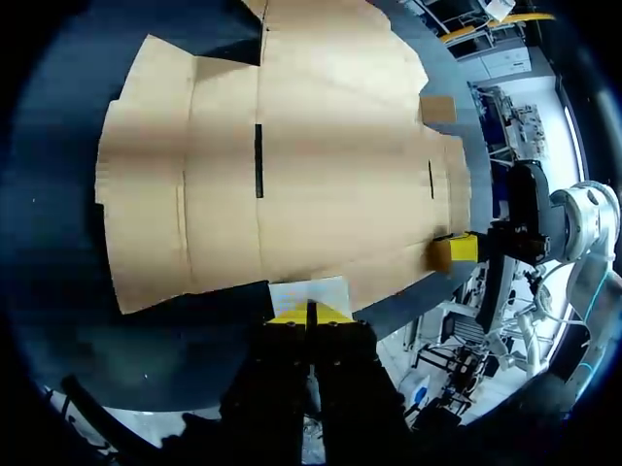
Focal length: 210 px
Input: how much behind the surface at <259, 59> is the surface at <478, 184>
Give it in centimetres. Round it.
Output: 23
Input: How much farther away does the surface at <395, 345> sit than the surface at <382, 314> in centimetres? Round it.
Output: 131
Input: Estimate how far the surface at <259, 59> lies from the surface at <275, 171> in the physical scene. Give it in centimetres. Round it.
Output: 8
